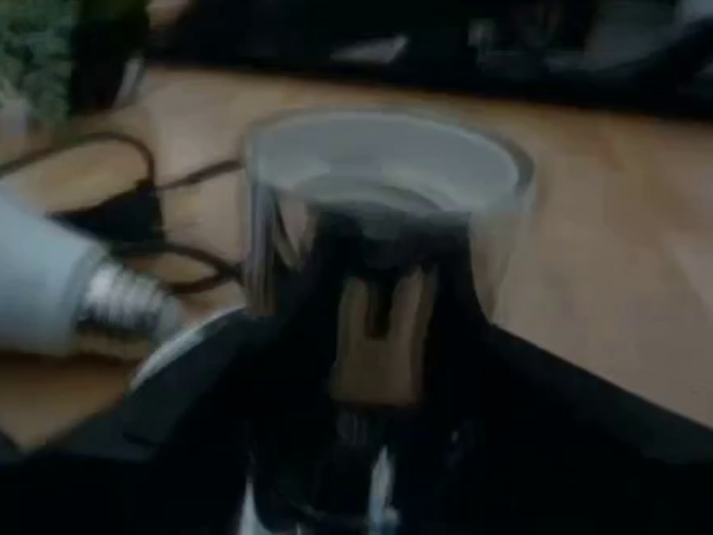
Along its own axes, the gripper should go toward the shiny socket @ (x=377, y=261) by 0.001 metres to the right and 0.026 metres up.
